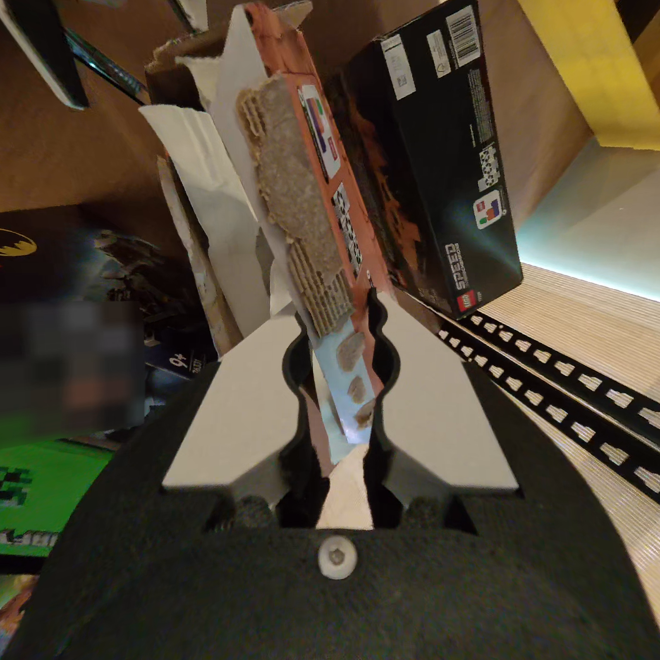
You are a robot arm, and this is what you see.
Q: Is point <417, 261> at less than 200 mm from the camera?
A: no
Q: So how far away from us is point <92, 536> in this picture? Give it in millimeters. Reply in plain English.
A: Somewhere near 57 mm.
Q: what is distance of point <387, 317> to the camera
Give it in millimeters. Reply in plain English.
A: Close to 113 mm.
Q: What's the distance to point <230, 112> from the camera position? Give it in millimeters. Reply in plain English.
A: Approximately 96 mm.
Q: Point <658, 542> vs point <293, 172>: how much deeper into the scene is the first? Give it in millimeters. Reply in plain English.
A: 156 mm farther.
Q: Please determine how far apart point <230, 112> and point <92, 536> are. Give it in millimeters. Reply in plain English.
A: About 104 mm.
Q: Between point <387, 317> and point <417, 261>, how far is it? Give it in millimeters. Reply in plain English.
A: The distance is about 281 mm.
